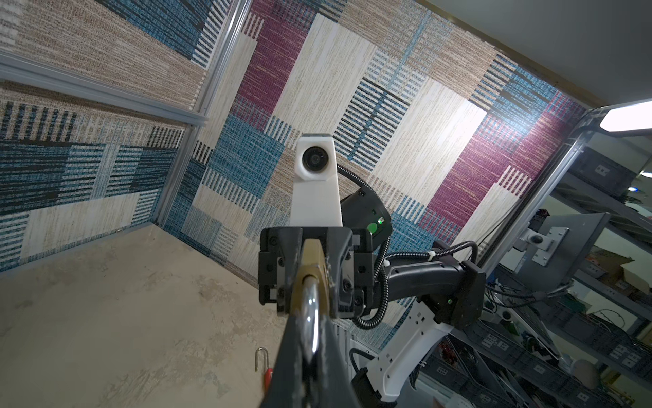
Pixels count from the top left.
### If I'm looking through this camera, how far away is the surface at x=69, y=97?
0.424 m

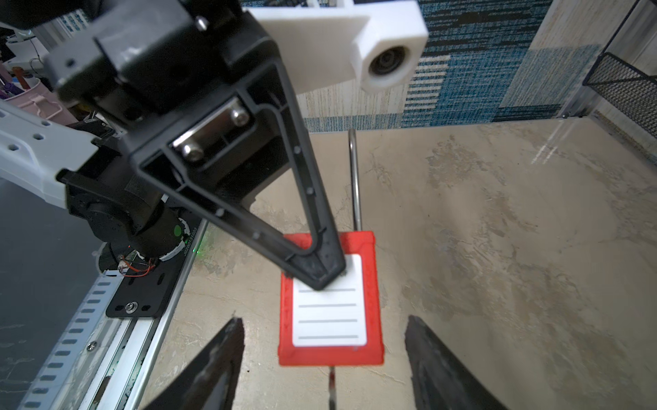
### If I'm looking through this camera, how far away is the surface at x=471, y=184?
0.372 m

